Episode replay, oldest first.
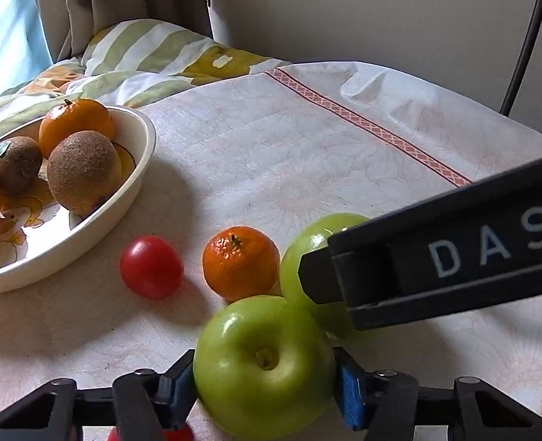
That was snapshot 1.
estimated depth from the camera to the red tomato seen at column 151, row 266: 18 centimetres
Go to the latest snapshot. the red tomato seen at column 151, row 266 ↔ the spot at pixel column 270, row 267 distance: 6 centimetres
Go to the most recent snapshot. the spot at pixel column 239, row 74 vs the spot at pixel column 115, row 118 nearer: the spot at pixel column 115, row 118
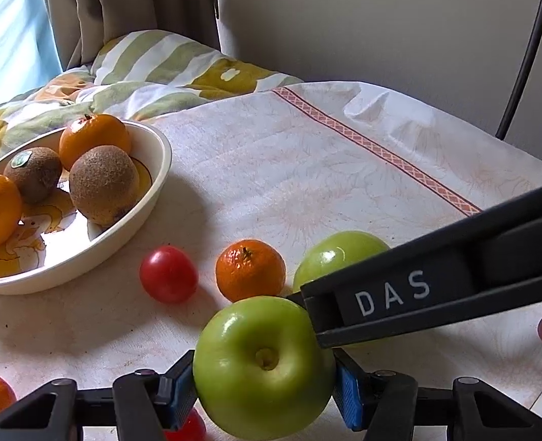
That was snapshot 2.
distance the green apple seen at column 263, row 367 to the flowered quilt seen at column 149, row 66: 107 centimetres
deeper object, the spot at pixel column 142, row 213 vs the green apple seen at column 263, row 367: the spot at pixel column 142, row 213
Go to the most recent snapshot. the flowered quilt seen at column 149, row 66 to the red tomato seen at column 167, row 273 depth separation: 80 centimetres
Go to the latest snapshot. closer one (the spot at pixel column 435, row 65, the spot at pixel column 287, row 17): the spot at pixel column 435, row 65
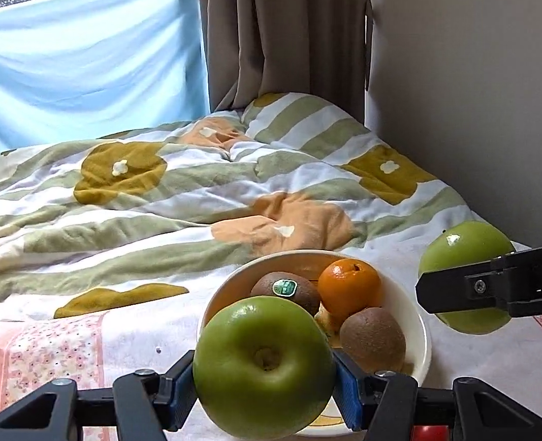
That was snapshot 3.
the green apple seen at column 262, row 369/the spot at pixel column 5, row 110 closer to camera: the green apple seen at column 262, row 369
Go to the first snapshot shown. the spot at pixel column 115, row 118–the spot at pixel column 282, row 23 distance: 95 centimetres
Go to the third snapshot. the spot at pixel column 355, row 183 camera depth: 88 centimetres
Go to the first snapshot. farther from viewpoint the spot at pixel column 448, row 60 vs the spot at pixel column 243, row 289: the spot at pixel column 448, row 60
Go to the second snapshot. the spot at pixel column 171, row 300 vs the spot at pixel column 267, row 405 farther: the spot at pixel column 171, row 300
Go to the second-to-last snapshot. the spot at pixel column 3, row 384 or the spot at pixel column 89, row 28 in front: the spot at pixel column 3, row 384
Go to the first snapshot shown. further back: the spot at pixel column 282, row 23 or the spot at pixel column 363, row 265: the spot at pixel column 282, row 23
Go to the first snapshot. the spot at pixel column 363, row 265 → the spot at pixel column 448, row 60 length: 82 centimetres
